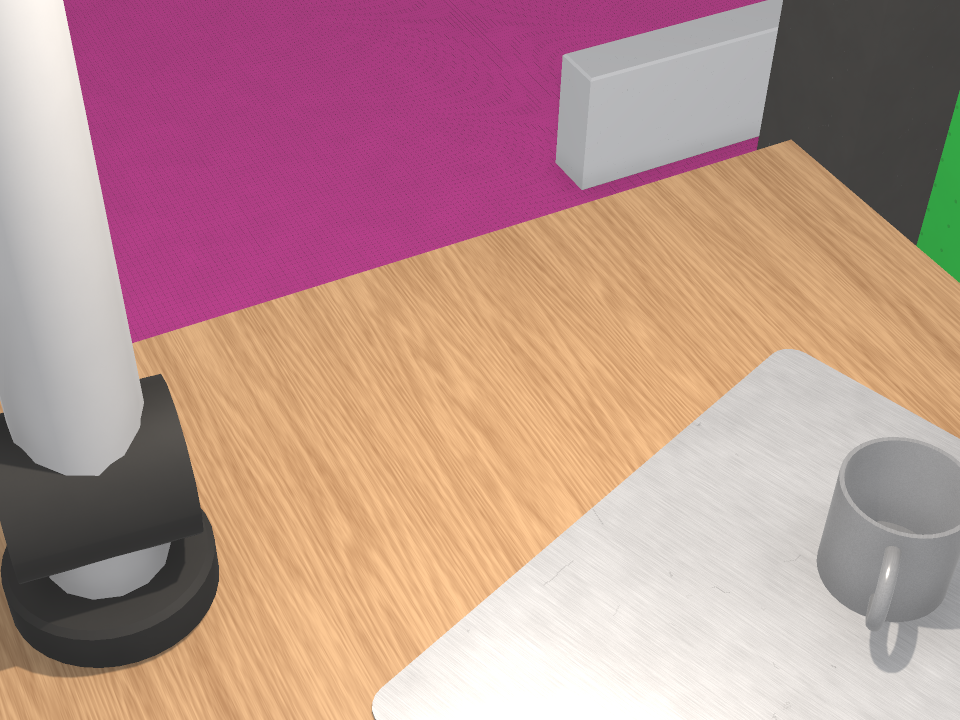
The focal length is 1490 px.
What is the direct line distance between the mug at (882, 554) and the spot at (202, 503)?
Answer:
0.43 meters
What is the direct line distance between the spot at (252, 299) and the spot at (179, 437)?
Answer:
1.48 meters
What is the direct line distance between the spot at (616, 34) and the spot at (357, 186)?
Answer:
0.70 meters
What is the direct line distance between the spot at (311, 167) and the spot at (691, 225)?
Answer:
1.44 meters
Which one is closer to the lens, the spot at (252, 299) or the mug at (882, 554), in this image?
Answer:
The mug at (882, 554)
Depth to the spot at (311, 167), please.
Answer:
2.56 meters
